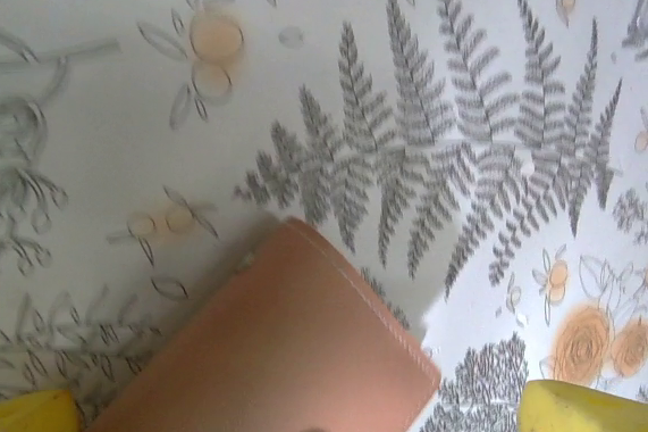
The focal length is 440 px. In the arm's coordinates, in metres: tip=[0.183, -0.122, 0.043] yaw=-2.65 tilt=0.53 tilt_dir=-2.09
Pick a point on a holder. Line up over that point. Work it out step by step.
Holder: pixel (262, 381)
Going straight down, the gripper lands at: (277, 386)
Error right in the image ≈ -0.004 m
Error up in the image ≈ 0.002 m
Image right, in the arm's axes = (cos(yaw), sin(yaw)) = (cos(-2.65), sin(-2.65)) = (-0.882, -0.472)
Image up, in the arm's axes = (-sin(yaw), cos(yaw)) = (0.472, -0.882)
Move = error right × image right + error up × image up = -0.004 × (-0.882, -0.472) + 0.002 × (0.472, -0.882) = (0.004, 0.000) m
Target = tip + move = (0.183, -0.122) + (0.004, 0.000) = (0.187, -0.122) m
Length of the move = √(0.004² + 0.000²) = 0.004 m
Already lined up (within 0.02 m)? 0.004 < 0.02, so yes
